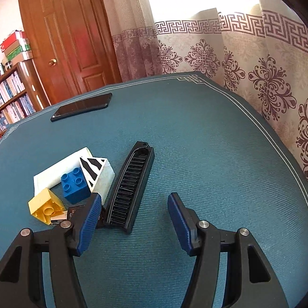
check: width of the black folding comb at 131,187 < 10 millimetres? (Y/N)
N
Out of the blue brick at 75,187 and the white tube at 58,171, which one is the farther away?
The white tube
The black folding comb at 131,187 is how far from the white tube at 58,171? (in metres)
0.102 metres
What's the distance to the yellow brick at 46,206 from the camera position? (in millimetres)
127 millimetres
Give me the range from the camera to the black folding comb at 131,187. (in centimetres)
13.7 centimetres
